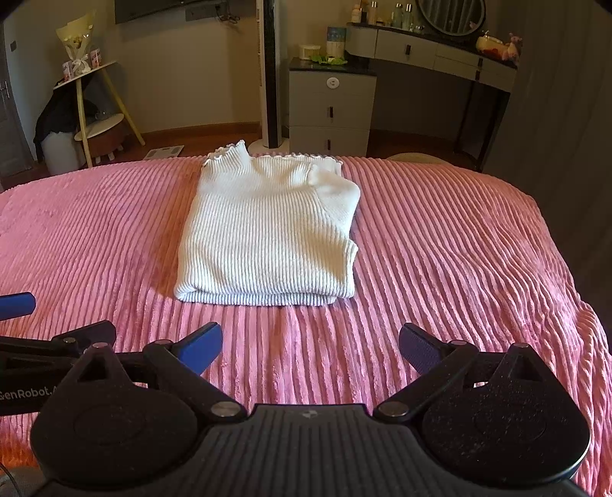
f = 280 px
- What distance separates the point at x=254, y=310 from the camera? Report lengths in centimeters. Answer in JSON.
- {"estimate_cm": 31.0}
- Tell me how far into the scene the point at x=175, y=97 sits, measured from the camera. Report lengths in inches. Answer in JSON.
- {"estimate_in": 61.0}
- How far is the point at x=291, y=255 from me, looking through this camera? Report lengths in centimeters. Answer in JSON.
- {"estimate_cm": 29.9}
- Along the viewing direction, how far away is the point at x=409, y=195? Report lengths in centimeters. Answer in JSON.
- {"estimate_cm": 43.6}
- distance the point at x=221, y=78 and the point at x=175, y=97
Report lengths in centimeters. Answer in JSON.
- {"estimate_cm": 36.0}
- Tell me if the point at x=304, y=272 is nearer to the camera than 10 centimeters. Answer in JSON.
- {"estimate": false}
